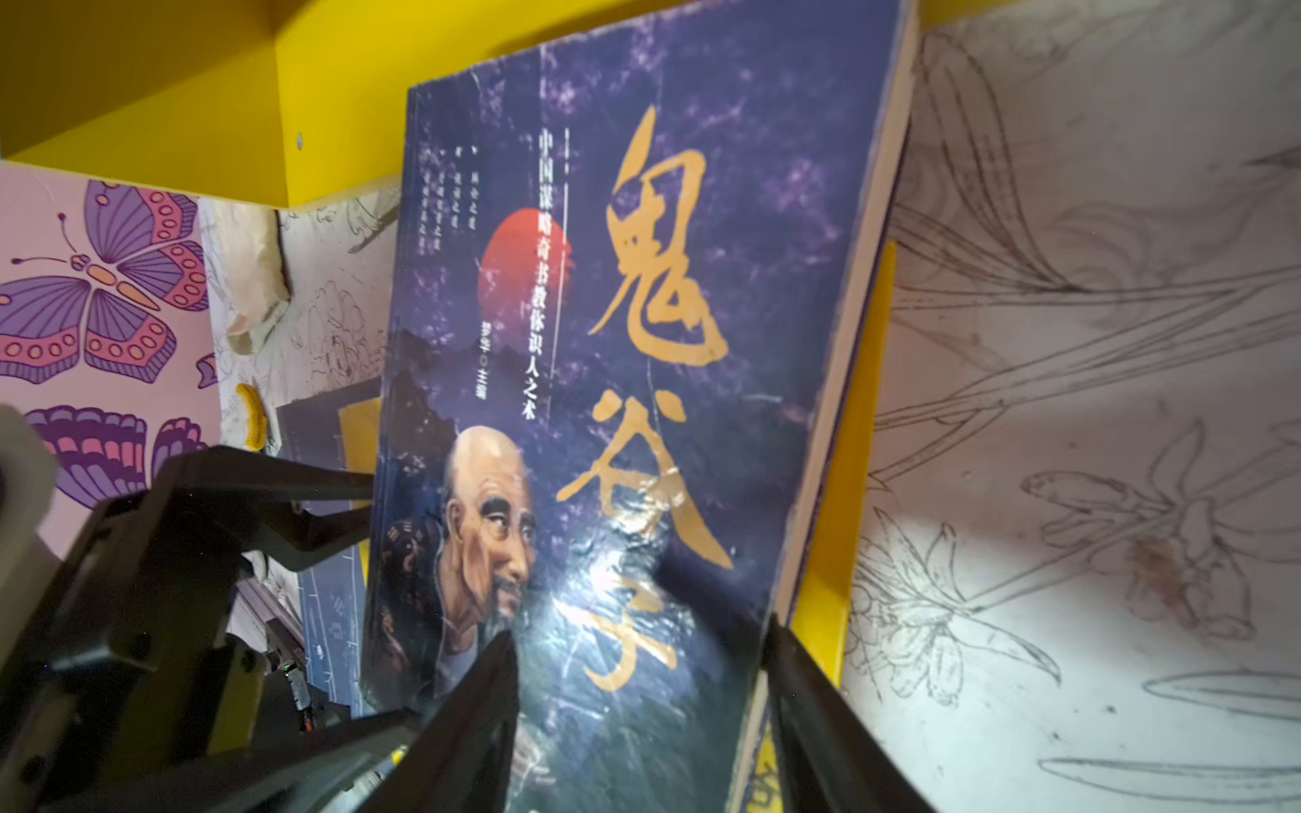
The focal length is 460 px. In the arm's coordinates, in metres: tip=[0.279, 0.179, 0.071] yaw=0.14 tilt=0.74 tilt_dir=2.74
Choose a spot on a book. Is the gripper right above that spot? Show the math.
Book: at (648, 176)
Where the gripper would land: (666, 628)
Gap right in the picture: about -0.007 m
Gap up in the picture: about 0.094 m
Picture right, in the arm's axes = (cos(yaw), sin(yaw)) = (cos(0.14), sin(0.14)) = (0.990, 0.140)
Picture up, in the arm's axes = (-sin(yaw), cos(yaw)) = (-0.140, 0.990)
Move = gap right * picture right + gap up * picture up = -0.007 * (0.990, 0.140) + 0.094 * (-0.140, 0.990) = (-0.020, 0.092) m
Target = tip + move = (0.279, 0.179) + (-0.020, 0.092) = (0.259, 0.271) m
Length of the move = sqrt((-0.020)^2 + 0.092^2) = 0.094 m
Lined up (within 0.02 m)? 0.094 >= 0.02, so no
